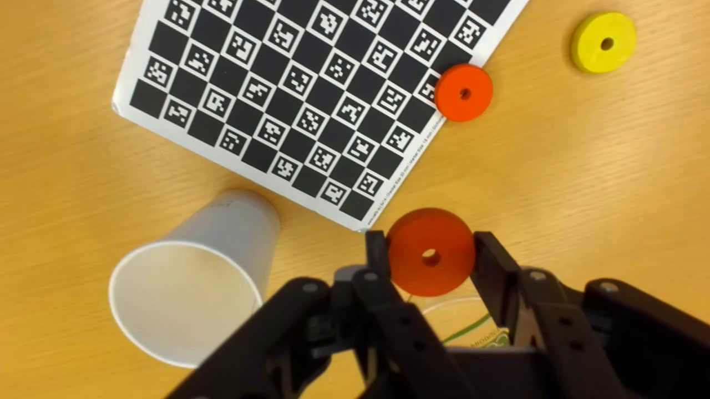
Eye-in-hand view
### Which one is more distant from the lens: the spot at pixel <411, 18> or the orange block at <431, 233>?
The spot at pixel <411, 18>.

### How far do you reckon the spot at pixel <321, 169> is from the orange block at <431, 233>?
14.8 centimeters.

### Distance between the spot at pixel <118, 359> and the spot at pixel <488, 180> please
38.3 centimeters.

### I'm trying to figure out if the spot at pixel <118, 359> or the spot at pixel <488, 180> is closer to the camera. Which?
The spot at pixel <488, 180>.

### What's the length of the vector from the spot at pixel <46, 274> to the spot at pixel <411, 18>?
36.9 centimeters.

### Quick one: depth of the spot at pixel <321, 169>?
29.4 centimeters.

### Kindly provide the distance between the spot at pixel <515, 29> and the spot at pixel <385, 331>.
23.7 centimeters.

